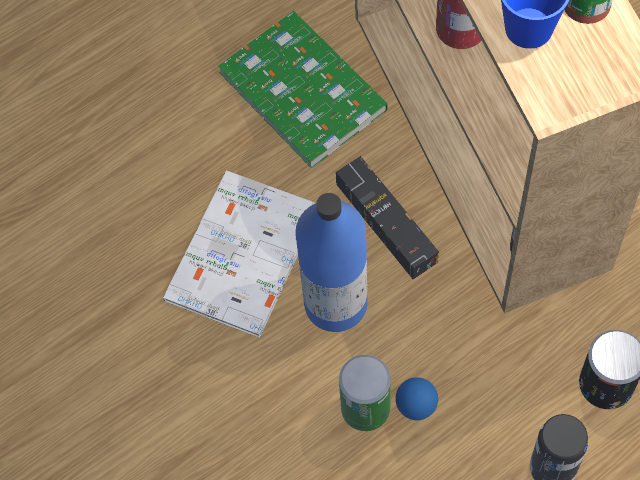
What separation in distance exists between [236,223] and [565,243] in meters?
0.478

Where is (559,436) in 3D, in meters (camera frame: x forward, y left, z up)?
(1.863, -0.294, -0.241)

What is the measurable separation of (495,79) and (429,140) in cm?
26.0

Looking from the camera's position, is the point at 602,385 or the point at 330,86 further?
the point at 330,86

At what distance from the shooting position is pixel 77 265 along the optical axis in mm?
2139

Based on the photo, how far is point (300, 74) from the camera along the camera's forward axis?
2232 mm

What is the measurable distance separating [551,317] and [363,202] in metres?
0.304

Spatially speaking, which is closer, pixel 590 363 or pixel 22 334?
pixel 590 363

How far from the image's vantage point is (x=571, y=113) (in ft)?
5.391

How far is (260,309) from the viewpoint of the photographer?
2.086m

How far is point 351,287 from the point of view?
1.957m

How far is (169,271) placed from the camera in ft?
6.987

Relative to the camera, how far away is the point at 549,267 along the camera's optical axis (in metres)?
1.995

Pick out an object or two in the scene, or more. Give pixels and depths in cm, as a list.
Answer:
- book (239, 254): 212.2 cm
- can (365, 392): 191.6 cm

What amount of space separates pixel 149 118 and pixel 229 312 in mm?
340

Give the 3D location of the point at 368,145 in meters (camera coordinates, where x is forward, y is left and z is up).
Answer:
(2.201, -0.070, 0.137)

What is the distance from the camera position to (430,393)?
1.987 metres

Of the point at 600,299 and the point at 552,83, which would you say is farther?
the point at 600,299
